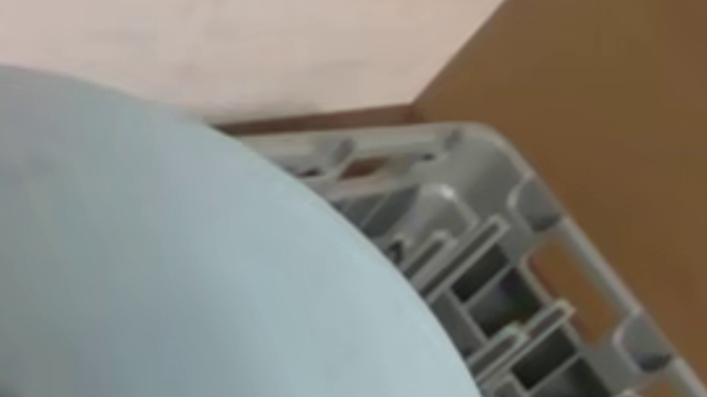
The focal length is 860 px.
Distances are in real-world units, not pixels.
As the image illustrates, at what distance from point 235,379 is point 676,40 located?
52.9 cm

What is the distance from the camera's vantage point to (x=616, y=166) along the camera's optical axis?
56.6 cm

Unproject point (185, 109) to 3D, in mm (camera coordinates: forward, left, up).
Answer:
(458, 84, 45)

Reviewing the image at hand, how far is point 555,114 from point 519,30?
6.5 cm

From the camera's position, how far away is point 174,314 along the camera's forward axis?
0.066 m

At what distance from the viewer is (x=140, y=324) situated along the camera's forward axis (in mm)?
63

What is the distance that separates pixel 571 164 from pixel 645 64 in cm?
8.6

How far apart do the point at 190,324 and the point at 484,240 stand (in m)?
0.416

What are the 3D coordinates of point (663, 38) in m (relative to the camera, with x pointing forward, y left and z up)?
(0.536, -0.202, 0.105)

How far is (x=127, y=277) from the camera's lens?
6.7cm

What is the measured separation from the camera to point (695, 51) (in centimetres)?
52.6

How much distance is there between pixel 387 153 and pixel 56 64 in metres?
0.142

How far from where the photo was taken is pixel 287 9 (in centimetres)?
44.0

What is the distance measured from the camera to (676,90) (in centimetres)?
53.6

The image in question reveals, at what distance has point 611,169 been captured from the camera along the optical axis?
56.9 cm

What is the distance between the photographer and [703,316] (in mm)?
544

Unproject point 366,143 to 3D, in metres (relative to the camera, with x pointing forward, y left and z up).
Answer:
(0.379, -0.007, 0.024)
